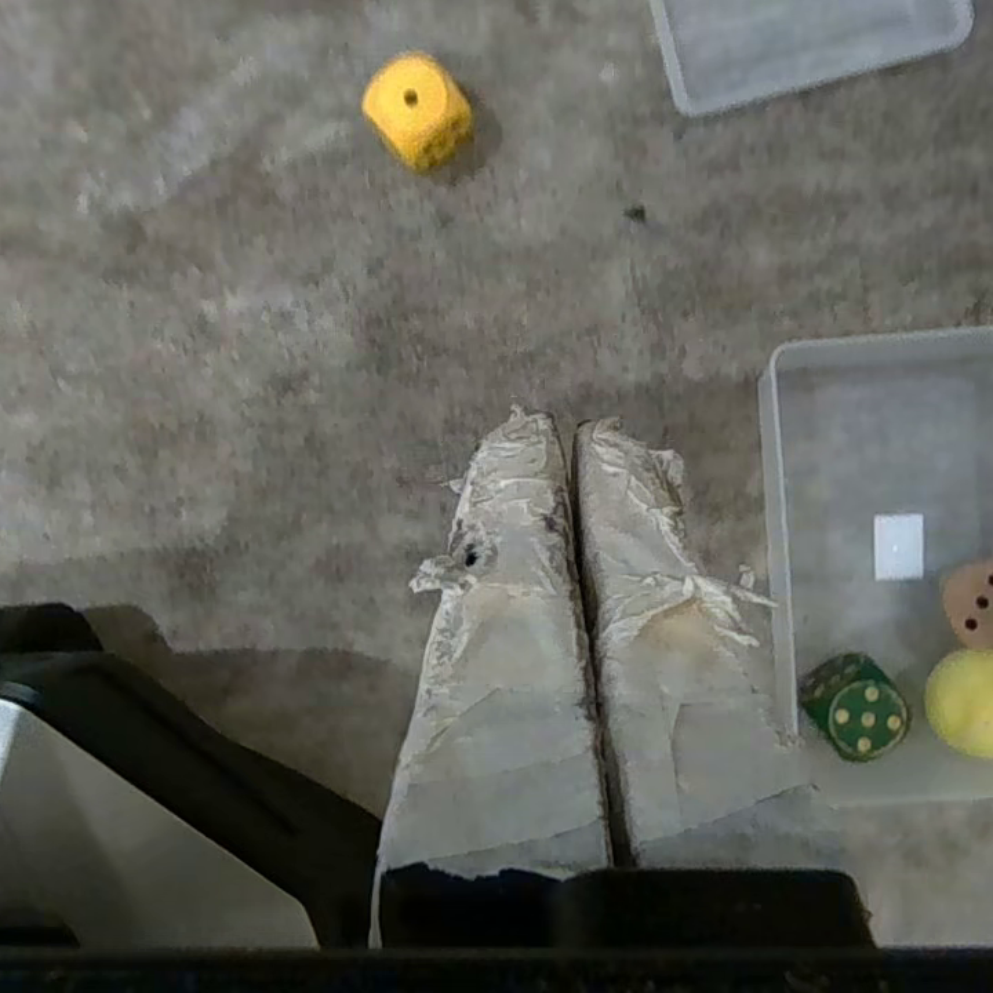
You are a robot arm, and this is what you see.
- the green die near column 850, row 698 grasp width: 4.9 cm
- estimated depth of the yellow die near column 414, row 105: 52.8 cm
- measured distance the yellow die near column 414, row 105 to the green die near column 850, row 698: 44.0 cm
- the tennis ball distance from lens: 51.5 cm
